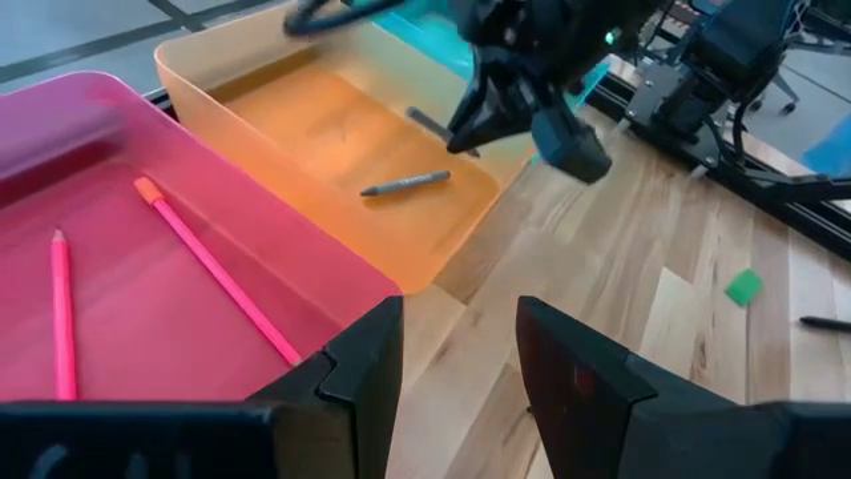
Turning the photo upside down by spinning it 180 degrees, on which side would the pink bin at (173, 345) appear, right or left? Right
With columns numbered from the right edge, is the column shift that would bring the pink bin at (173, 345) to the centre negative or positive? Negative
